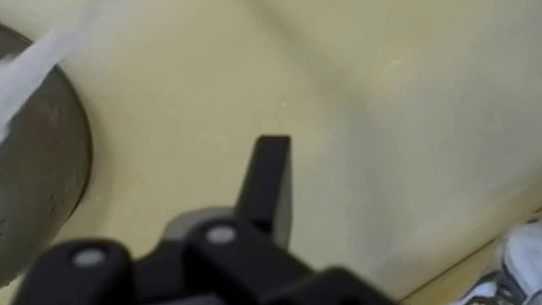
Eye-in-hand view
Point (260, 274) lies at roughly 11 cm from the camera.
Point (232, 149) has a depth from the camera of 55 cm.
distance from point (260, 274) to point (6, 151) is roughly 40 cm
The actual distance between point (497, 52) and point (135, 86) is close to 26 cm.
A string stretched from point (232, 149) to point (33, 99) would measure 14 cm.
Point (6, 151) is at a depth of 47 cm.
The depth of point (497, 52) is 48 cm.
